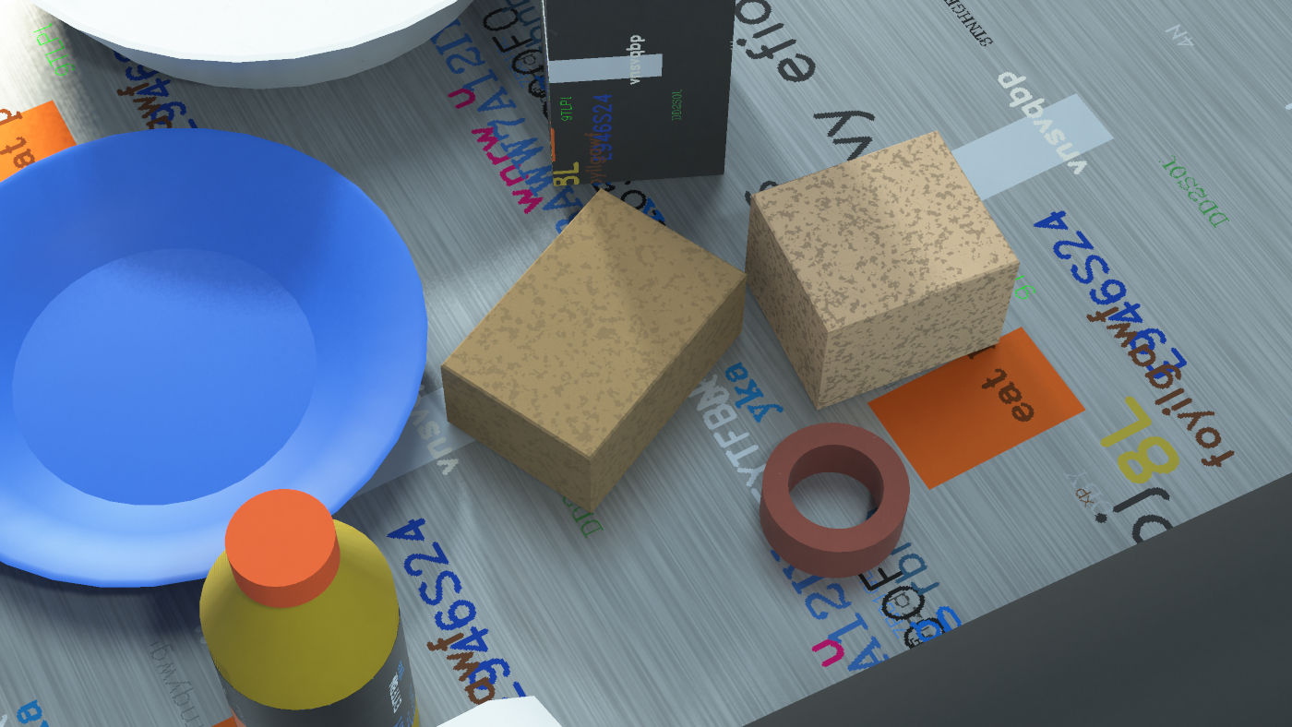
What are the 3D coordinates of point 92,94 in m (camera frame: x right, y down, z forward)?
(-0.211, -0.103, 0.858)

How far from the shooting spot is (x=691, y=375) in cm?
77.9

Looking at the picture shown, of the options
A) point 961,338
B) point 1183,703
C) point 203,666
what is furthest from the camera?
point 961,338

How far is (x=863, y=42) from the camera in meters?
0.875

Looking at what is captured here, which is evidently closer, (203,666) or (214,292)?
(203,666)

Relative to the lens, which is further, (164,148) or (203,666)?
(164,148)

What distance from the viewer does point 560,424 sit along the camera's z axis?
0.738m

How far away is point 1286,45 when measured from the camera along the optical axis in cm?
87.7

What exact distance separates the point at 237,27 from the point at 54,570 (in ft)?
0.811

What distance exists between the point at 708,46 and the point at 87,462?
0.256 m

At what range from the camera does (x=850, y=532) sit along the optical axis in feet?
2.428

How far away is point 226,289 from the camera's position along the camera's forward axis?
2.645 feet

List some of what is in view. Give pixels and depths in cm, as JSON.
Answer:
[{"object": "box", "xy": [879, 268], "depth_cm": 75.6}]

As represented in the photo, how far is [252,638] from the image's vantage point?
0.625m

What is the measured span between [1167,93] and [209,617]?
433 millimetres

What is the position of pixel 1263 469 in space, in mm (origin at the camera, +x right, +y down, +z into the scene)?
(213, 36, 776)

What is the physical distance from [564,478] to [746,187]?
14.8 cm

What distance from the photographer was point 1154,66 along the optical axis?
87.0cm
